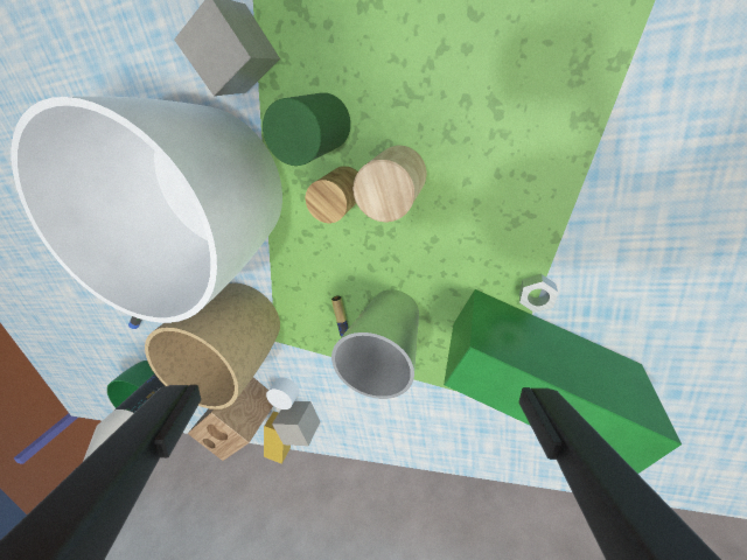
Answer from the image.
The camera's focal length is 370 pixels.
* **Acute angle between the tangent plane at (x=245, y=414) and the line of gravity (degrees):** 0°
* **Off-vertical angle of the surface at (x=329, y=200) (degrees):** 90°
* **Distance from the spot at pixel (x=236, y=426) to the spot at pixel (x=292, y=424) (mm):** 63 millimeters
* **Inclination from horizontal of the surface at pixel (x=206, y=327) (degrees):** 89°
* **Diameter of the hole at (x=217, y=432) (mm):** 28 millimeters
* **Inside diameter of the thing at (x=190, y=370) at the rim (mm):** 90 millimeters
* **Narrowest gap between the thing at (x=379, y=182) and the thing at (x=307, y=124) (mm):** 28 millimeters
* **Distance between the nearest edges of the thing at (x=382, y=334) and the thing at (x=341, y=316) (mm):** 26 millimeters
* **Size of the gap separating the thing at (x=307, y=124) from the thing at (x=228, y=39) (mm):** 33 millimeters
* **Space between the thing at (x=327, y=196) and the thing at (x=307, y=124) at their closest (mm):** 14 millimeters
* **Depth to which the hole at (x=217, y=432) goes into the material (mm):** 10 millimeters
